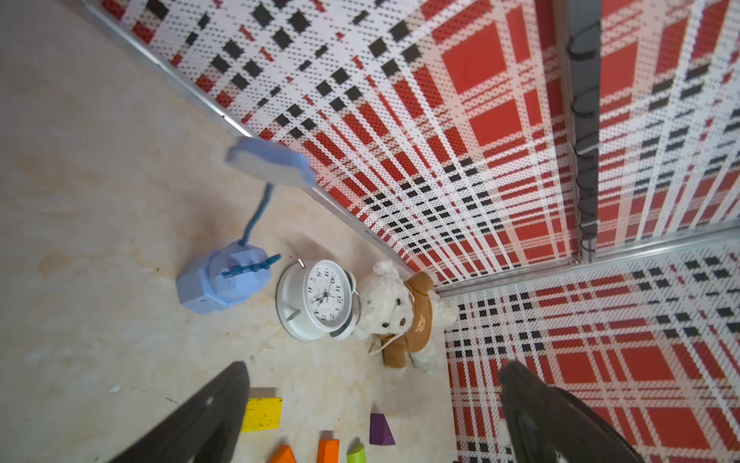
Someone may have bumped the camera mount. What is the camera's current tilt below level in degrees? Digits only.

31

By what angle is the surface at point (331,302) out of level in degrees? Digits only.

3

